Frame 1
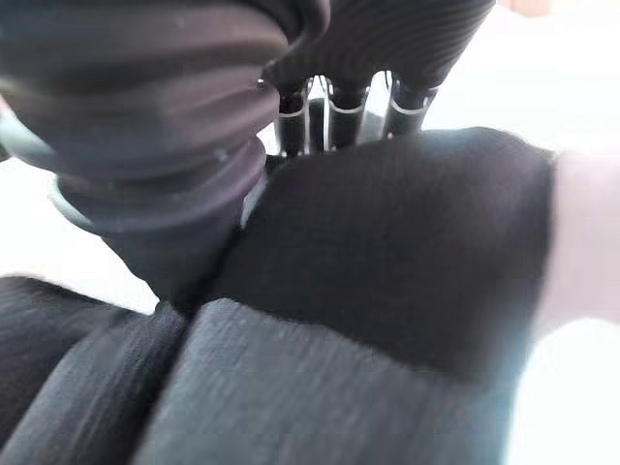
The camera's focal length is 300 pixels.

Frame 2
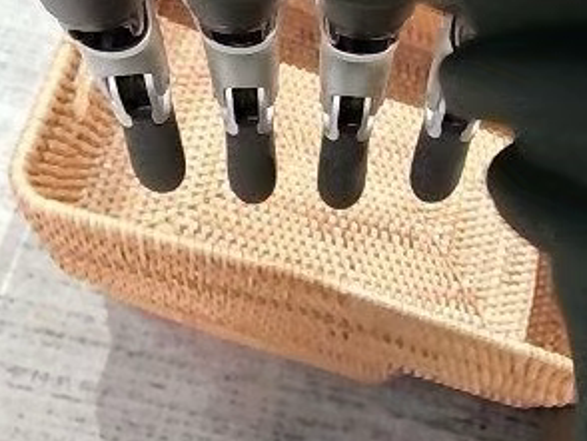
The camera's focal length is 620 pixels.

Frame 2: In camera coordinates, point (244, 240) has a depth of 46.0 cm.
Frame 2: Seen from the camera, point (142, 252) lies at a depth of 34.3 cm.
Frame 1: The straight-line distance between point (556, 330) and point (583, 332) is 0.8 cm.
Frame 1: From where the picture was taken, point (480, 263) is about 7.1 cm away.
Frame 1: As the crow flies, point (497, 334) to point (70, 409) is 9.1 cm.
